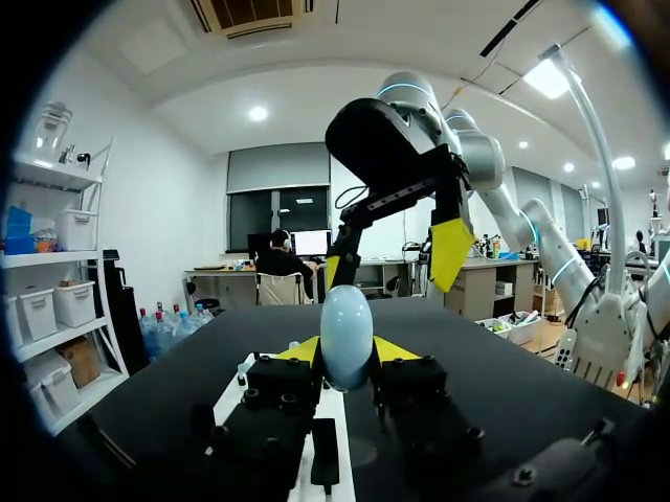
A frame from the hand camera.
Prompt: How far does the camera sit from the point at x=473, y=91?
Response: 141.7cm

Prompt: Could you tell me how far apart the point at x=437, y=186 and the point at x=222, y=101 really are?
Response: 247.5cm

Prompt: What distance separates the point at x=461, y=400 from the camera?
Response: 20.0cm

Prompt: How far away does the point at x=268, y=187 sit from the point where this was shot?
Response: 293.0cm

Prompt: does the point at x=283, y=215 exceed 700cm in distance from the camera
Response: no

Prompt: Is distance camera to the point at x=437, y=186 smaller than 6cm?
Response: no

